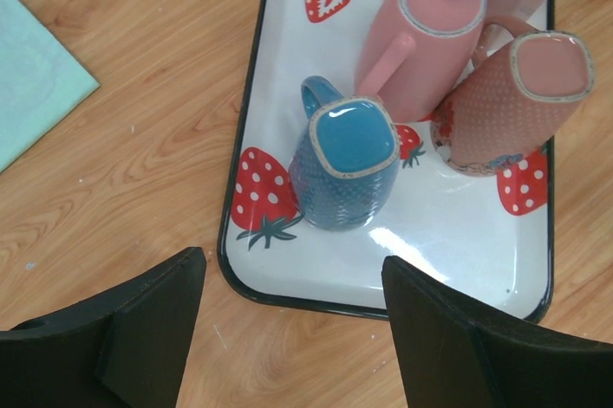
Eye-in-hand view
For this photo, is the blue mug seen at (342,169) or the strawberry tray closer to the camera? the blue mug
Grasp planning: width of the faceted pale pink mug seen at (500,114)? 0.069 meters
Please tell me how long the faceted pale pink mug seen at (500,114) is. 0.116 meters
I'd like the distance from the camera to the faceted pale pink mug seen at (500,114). 0.244 meters
